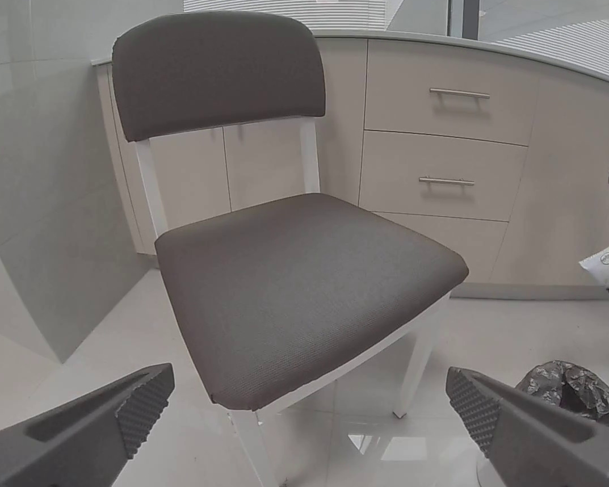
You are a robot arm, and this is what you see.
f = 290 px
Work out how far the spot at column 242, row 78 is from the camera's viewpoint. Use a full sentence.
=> By my estimate, the spot at column 242, row 78 is 46 centimetres from the camera.
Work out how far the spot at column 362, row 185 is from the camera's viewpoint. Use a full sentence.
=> By my estimate, the spot at column 362, row 185 is 77 centimetres from the camera.
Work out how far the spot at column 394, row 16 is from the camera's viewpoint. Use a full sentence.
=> By my estimate, the spot at column 394, row 16 is 95 centimetres from the camera.
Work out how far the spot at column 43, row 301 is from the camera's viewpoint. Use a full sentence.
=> By my estimate, the spot at column 43, row 301 is 62 centimetres from the camera.
